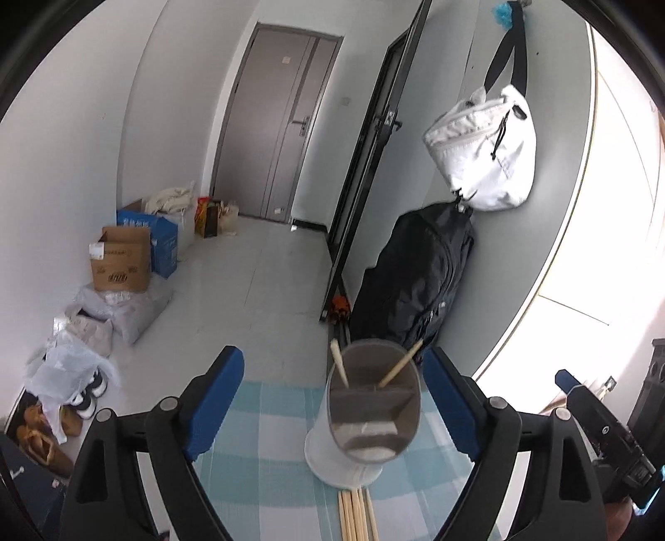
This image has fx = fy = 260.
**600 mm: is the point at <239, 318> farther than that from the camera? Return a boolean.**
True

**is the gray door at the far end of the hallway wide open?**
no, it's shut

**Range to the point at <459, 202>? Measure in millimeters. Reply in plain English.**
The point at <459, 202> sits about 557 mm away.

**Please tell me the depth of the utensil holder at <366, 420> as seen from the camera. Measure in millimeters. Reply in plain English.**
Somewhere near 278 mm.

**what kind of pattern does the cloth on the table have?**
checked

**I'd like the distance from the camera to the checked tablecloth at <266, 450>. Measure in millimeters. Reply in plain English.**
286 mm, roughly.

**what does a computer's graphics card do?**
it handles the work of drawing images and video to show on the screen.

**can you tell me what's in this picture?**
a gripper reaches over a checked tablecloth with a holder and some wooden sticks on it, with hanging bags and a hallway of boxes and shoes behind.

